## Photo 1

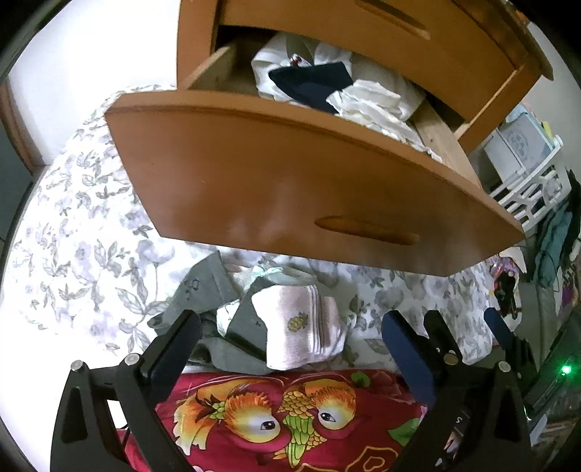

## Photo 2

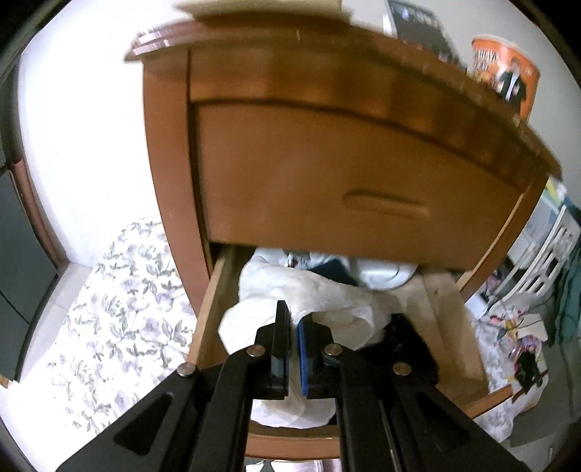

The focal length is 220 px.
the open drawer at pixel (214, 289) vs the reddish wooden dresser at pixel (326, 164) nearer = The reddish wooden dresser
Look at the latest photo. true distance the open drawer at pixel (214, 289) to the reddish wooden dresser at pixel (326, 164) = 172 mm
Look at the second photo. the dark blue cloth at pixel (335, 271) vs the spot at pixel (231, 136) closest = The spot at pixel (231, 136)
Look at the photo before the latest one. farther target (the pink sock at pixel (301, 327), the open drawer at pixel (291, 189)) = The pink sock
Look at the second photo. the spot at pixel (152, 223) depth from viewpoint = 644 mm
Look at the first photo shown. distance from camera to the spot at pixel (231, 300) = 251 mm
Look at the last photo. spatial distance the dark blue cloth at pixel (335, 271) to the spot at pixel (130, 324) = 460 mm
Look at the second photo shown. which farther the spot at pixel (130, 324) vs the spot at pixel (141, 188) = The spot at pixel (141, 188)
